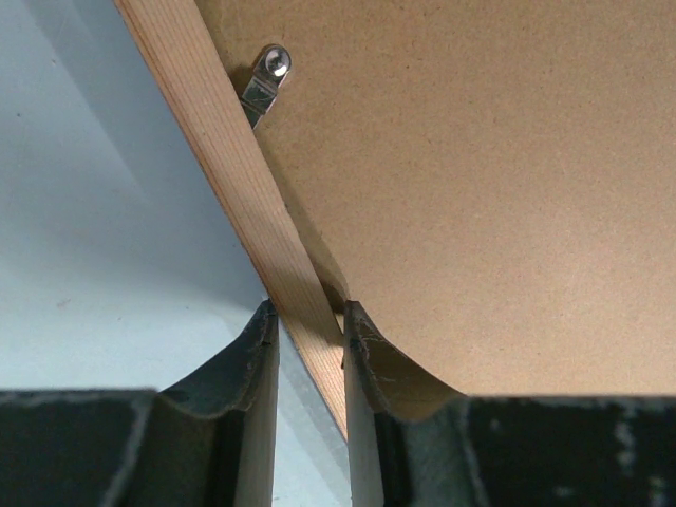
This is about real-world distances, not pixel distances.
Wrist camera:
Please give distance of the spot at <137, 121> from the spot at <263, 74>. Reply in plain English.
Answer: Best guess: 1.4 in.
How far from the camera would you say the spot at <357, 124> is? Reply in plain English.
Answer: The depth is 5.2 in.
Camera-to-spot at <137, 121> range? Reply in plain English.
Answer: It's 4.5 in away.
Tell me the distance between the camera and the spot at <111, 450>. Reply in plain English.
Answer: I'd estimate 1.4 in.
Which object has the greater depth, the spot at <89, 449> or the spot at <413, 300>? Reply in plain English.
Answer: The spot at <413, 300>, it's more distant.
